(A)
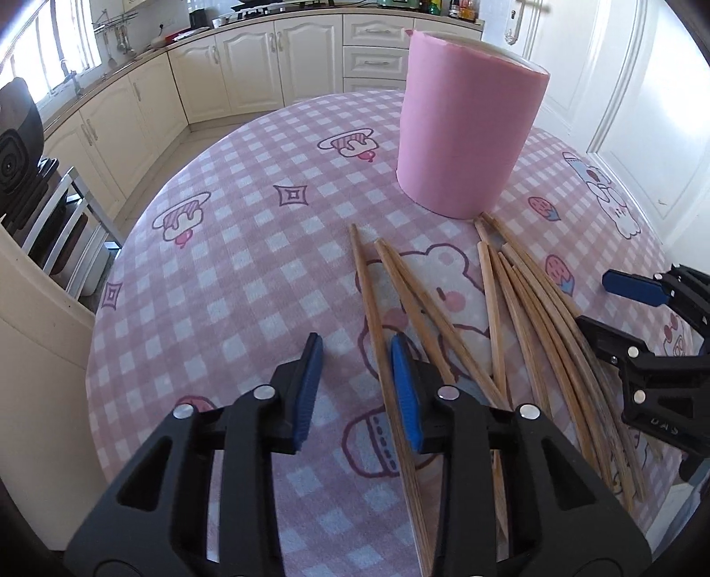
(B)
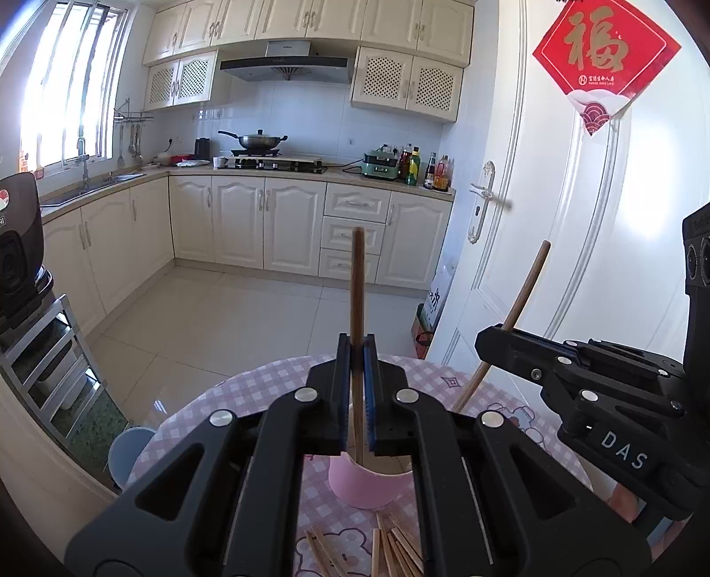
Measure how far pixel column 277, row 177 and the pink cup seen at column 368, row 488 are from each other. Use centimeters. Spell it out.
One hundred seventy centimetres.

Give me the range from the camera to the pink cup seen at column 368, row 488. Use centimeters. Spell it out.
Seventeen centimetres.

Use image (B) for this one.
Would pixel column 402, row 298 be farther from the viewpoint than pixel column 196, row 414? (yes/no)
Yes.

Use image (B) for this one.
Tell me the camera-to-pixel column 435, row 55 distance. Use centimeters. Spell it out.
One hundred thirty-five centimetres.

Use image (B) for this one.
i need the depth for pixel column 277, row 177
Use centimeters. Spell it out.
One hundred sixty centimetres.

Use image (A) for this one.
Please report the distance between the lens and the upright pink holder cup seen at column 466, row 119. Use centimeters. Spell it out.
Eleven centimetres.

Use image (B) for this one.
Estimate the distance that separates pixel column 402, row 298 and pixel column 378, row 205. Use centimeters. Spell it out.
Sixty-seven centimetres.

